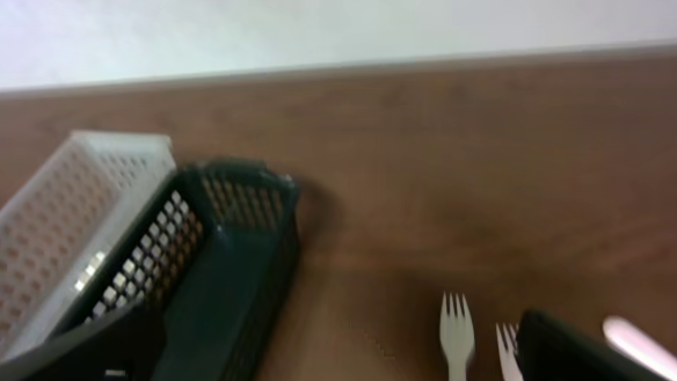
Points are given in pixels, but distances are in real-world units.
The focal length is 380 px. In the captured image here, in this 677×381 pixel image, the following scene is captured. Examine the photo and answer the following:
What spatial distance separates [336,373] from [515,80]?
43.6 cm

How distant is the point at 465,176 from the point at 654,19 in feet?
1.105

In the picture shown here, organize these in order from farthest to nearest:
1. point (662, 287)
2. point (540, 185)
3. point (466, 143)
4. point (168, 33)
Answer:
point (168, 33), point (466, 143), point (540, 185), point (662, 287)

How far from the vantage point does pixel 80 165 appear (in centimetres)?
39.8

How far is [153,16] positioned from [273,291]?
0.444 m

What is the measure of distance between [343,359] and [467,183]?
22.1 centimetres

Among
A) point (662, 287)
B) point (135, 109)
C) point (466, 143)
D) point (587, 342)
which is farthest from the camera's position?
point (135, 109)

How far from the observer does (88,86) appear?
633mm

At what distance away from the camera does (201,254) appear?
38.3 centimetres

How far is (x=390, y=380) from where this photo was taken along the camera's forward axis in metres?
0.284

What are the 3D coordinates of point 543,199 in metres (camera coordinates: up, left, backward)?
(-0.009, -0.206, -0.376)

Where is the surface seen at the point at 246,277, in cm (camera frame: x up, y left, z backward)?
(-8.3, 8.8, -35.7)

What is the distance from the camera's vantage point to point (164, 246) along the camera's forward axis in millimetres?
335

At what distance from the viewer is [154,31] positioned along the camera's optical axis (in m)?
0.544

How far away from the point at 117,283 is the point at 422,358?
0.822 feet

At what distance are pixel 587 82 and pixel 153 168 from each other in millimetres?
535

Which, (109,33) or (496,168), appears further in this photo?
(109,33)

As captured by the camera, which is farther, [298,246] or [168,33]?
[168,33]

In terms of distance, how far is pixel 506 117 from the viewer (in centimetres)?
46.2

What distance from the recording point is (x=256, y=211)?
1.186 feet

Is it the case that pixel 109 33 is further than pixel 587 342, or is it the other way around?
pixel 109 33

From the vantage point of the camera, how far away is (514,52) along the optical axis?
0.519 m

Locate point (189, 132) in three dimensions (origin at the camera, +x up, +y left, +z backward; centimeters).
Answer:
(8.1, 20.7, -52.3)
